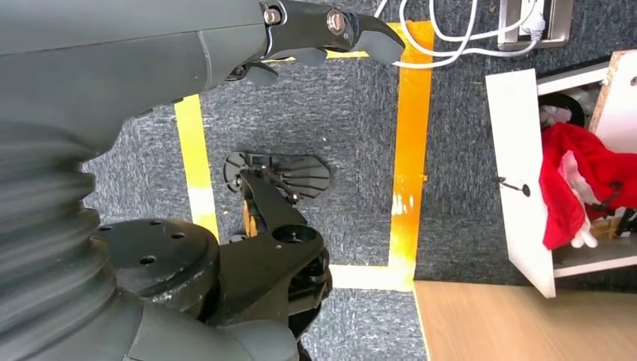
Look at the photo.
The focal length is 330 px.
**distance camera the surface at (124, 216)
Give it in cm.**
Its depth is about 105 centimetres.

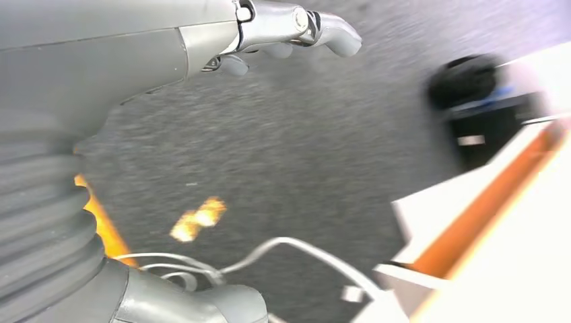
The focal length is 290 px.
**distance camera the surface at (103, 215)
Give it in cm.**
Its depth is about 97 centimetres.

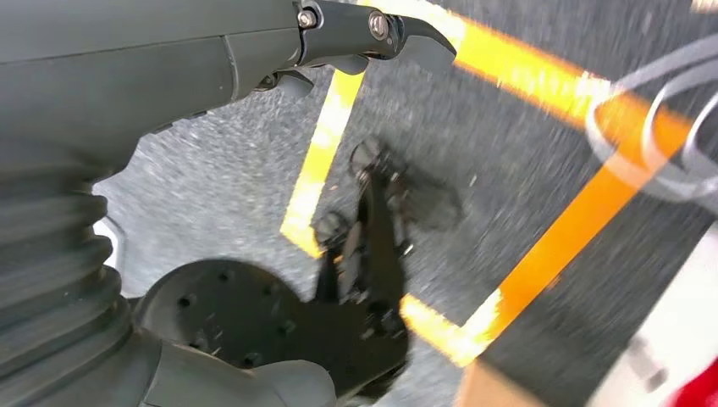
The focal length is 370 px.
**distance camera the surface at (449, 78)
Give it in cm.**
Its depth is about 84 centimetres.

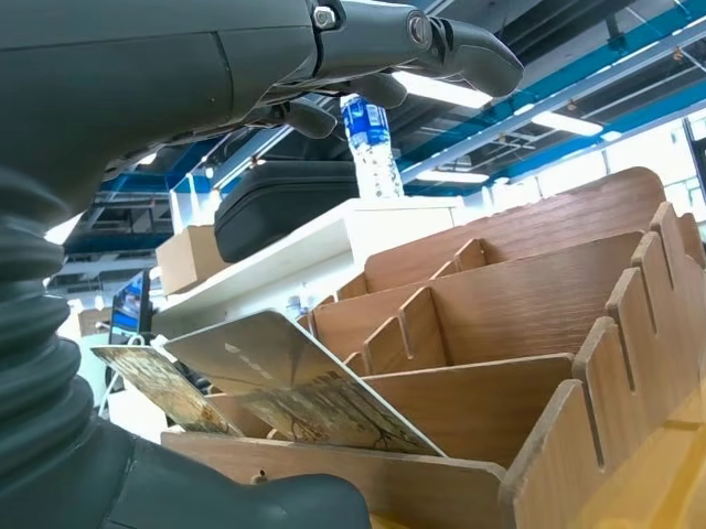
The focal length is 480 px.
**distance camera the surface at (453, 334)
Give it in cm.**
Its depth is about 22 centimetres.

